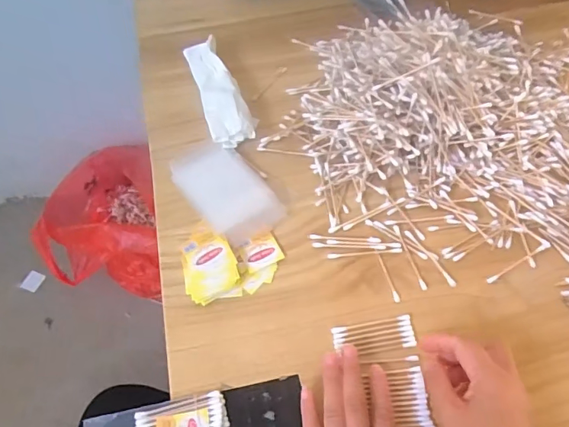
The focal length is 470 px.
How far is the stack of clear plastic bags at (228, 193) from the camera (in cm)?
51.0
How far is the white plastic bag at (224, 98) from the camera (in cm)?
56.8
